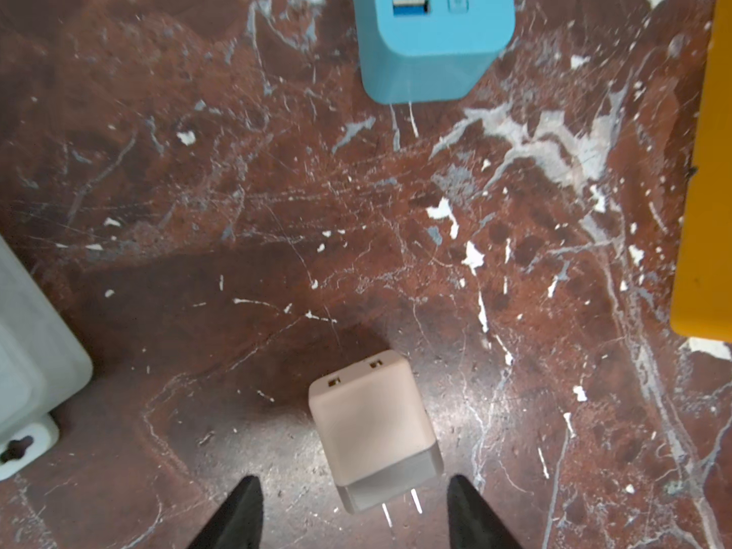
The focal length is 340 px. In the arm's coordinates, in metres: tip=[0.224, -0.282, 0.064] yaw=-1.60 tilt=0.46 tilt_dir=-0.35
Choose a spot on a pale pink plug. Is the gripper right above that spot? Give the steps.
Pale pink plug: pixel (373, 428)
Going straight down, the gripper lands at: (342, 446)
Error right in the image ~ 0.012 m
Error up in the image ~ 0.006 m
Image right, in the arm's axes = (cos(yaw), sin(yaw)) = (cos(-1.60), sin(-1.60)) = (-0.029, -1.000)
Image up, in the arm's axes = (-sin(yaw), cos(yaw)) = (1.000, -0.029)
Move = error right * image right + error up * image up = 0.012 * (-0.029, -1.000) + 0.006 * (1.000, -0.029) = (0.006, -0.012) m
Target = tip + move = (0.224, -0.282) + (0.006, -0.012) = (0.230, -0.294) m
Length of the move = sqrt(0.006**2 + (-0.012)**2) = 0.013 m
Lined up (within 0.02 m)? 0.013 < 0.02, so yes
